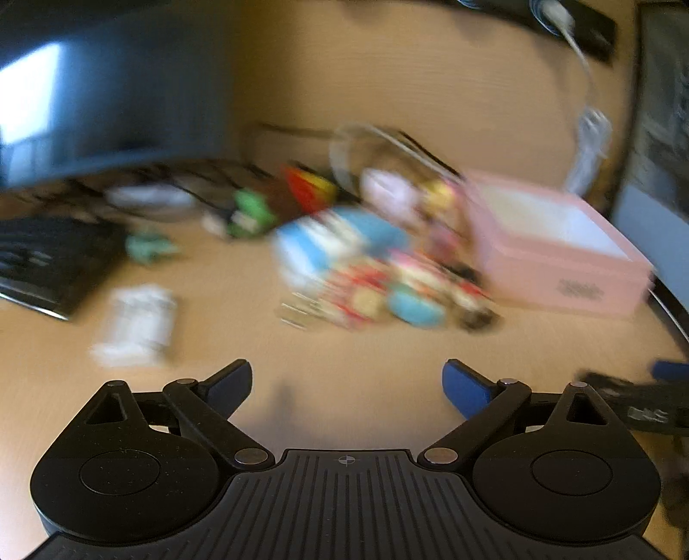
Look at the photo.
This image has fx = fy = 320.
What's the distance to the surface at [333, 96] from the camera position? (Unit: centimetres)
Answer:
38.4 cm.
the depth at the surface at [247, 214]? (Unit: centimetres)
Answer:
30.8 cm.
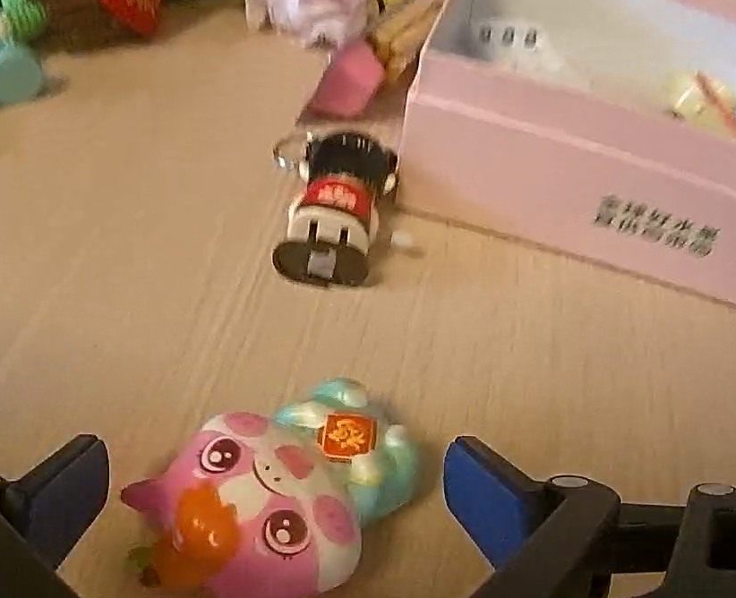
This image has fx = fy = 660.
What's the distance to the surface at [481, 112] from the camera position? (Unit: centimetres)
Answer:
22.0 cm.
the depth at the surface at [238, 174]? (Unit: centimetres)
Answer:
26.3 cm.
